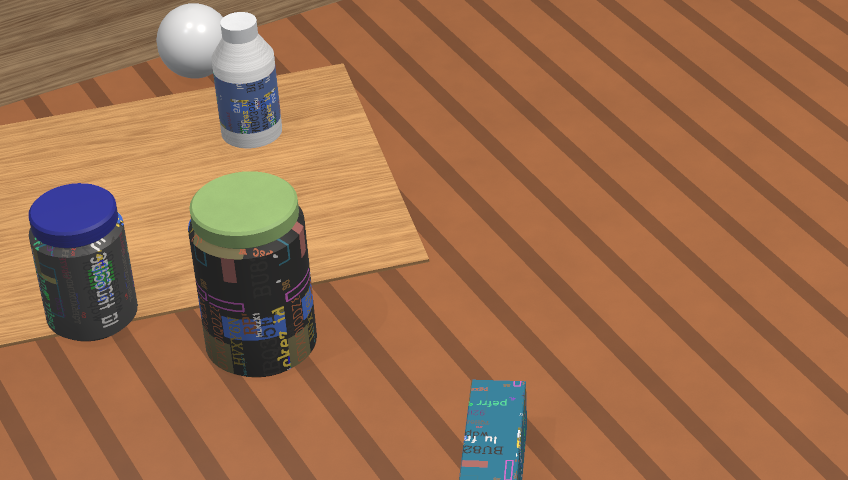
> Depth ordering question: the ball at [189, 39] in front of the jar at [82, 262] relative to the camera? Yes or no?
No.
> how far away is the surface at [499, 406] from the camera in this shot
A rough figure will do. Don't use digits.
One hundred thirty-eight centimetres.
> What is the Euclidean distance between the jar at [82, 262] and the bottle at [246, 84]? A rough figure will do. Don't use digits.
Twenty-seven centimetres.
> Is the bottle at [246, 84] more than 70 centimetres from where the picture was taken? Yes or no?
Yes.
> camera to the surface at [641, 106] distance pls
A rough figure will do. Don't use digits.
One hundred seventy-four centimetres.
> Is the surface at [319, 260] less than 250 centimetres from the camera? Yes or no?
Yes.
